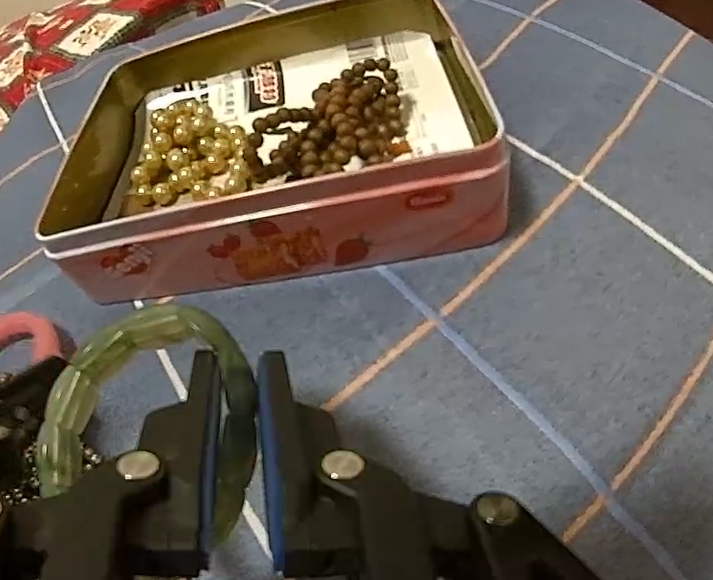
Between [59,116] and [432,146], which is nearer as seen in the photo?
[432,146]

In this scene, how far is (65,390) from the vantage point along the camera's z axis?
0.364 ft

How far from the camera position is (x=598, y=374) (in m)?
0.16

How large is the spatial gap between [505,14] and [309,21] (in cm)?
12.5

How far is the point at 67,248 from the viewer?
18.8 cm

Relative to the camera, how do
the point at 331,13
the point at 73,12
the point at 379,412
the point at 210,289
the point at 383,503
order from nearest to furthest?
1. the point at 383,503
2. the point at 379,412
3. the point at 210,289
4. the point at 331,13
5. the point at 73,12

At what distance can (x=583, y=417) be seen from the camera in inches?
6.02

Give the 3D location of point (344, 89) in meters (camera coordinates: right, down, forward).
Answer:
(-0.003, -0.094, 0.228)

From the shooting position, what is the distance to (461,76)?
22.1cm

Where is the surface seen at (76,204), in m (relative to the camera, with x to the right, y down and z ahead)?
(-0.135, -0.041, 0.219)

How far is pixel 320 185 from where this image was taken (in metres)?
0.17

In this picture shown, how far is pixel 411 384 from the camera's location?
17.3cm

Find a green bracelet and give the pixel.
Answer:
(146,395)

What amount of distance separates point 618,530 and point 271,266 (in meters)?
0.16

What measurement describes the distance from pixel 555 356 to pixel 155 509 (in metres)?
0.14

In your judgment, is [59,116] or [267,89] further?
[59,116]

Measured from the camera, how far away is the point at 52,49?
0.42 meters

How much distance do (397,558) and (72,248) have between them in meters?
0.18
